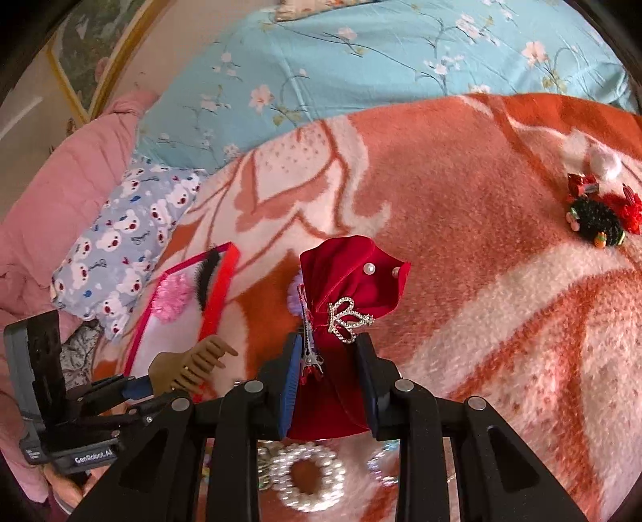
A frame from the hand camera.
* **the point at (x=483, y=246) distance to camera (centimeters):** 19
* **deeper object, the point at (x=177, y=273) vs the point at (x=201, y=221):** point at (x=201, y=221)
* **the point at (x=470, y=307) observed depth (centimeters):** 17
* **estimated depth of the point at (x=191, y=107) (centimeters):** 45
